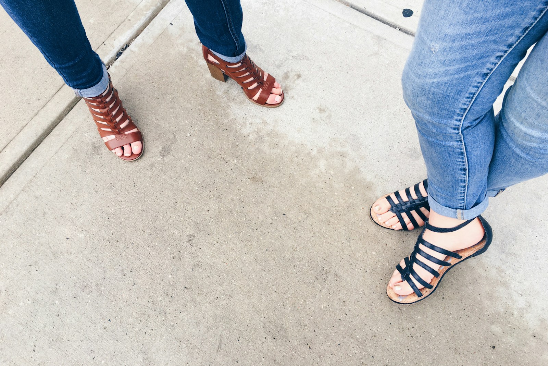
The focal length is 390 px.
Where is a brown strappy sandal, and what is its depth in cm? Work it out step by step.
Pixel: (111, 123)
Edges: (100, 96), (135, 159)
Size in the image = sqrt((135 - 100)^2 + (159 - 96)^2) = 72 px
Physical size ≈ 16.6 cm
Depth = focal length * physical size / size in the image = 390 * 16.6 / 72 = 89.9 cm
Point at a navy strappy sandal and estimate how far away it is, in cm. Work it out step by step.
Pixel: (443, 264)
Edges: (388, 297), (488, 223)
Size in the image = sqrt((488 - 388)^2 + (297 - 223)^2) = 124 px
Physical size ≈ 23.6 cm
Depth = focal length * physical size / size in the image = 390 * 23.6 / 124 = 74.2 cm
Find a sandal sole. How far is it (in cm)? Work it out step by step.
Pixel: (444, 270)
Edges: (396, 303), (492, 234)
Size in the image = sqrt((492 - 396)^2 + (303 - 234)^2) = 118 px
Physical size ≈ 22.5 cm
Depth = focal length * physical size / size in the image = 390 * 22.5 / 118 = 74.4 cm
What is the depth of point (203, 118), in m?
0.946
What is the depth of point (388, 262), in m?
0.807
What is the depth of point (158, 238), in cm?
83.8
